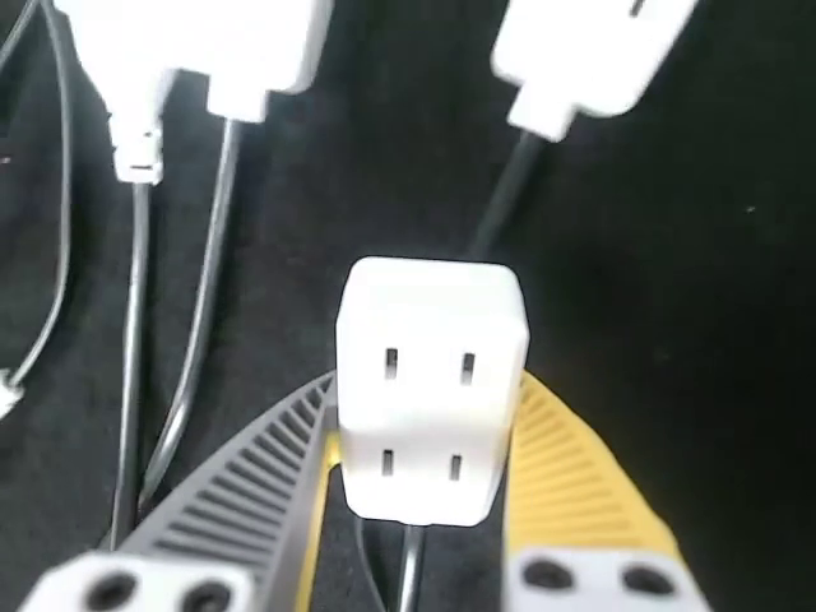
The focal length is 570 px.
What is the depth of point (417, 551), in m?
0.160
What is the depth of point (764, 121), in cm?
12.8
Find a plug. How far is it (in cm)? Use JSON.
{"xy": [431, 332], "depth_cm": 10.1}
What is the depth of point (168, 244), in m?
0.148
